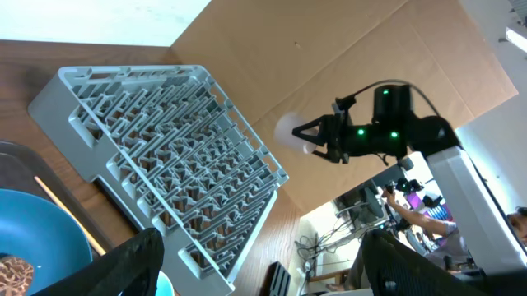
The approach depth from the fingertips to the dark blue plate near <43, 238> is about 18.9 cm.
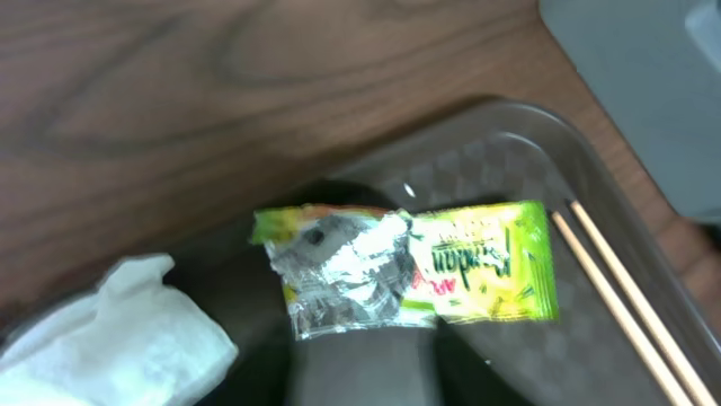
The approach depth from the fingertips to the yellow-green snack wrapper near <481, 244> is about 7.9 cm.
